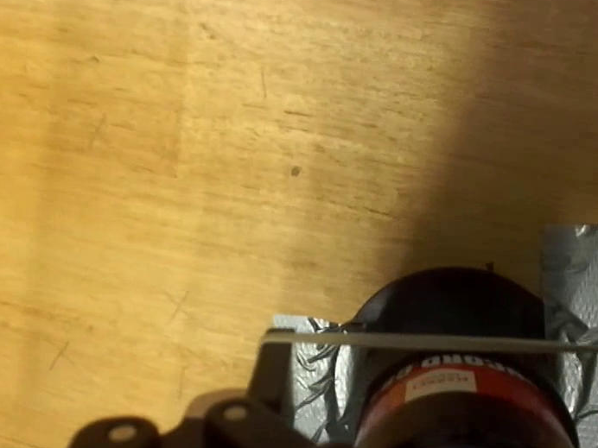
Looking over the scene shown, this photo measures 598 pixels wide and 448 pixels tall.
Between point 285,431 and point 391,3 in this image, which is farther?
point 391,3

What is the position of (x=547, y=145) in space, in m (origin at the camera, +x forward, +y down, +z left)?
(0.253, -0.032, -0.101)

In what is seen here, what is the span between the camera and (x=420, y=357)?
0.209 m

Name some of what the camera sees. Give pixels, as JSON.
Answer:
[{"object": "pale rubber band", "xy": [448, 343]}]

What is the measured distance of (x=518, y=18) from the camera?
0.813 ft

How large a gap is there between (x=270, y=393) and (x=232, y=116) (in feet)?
0.573

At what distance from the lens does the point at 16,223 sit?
30.9 cm

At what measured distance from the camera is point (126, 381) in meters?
0.310

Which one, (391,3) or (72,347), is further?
(72,347)

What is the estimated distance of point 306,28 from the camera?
26.6cm

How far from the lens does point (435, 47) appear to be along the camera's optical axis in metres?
0.256

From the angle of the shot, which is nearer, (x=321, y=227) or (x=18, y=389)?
(x=321, y=227)

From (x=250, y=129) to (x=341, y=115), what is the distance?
0.132 ft

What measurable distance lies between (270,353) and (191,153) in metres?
0.164

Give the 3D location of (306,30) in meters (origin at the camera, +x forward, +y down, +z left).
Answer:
(0.266, -0.079, -0.003)

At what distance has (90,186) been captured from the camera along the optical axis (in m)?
0.298

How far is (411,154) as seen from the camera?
0.869 ft

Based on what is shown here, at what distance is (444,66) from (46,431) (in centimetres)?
25.9
